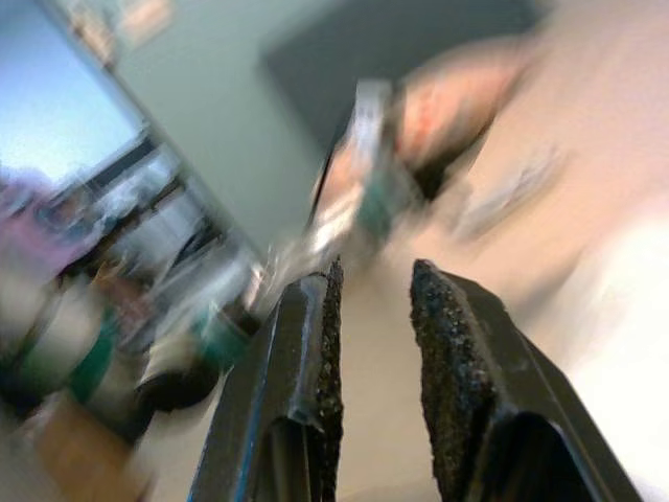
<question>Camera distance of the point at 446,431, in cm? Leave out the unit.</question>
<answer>7.9</answer>
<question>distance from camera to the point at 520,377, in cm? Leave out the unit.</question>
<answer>6.4</answer>
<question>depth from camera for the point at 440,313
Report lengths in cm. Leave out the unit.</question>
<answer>8.4</answer>
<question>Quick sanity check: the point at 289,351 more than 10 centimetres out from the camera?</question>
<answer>no</answer>
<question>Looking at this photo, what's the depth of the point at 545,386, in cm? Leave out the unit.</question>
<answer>6.4</answer>
